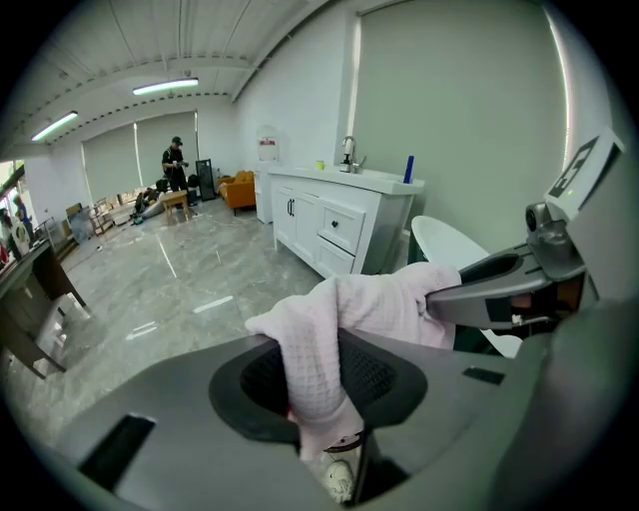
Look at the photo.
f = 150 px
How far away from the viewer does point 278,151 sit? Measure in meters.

1.735 m.

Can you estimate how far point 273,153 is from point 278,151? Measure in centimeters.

7.4 cm.

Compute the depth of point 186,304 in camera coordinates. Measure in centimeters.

85.1 cm.

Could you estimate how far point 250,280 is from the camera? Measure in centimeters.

113.2 cm.

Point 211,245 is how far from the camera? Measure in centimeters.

154.5 cm.

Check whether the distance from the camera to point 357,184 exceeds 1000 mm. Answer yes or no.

No.

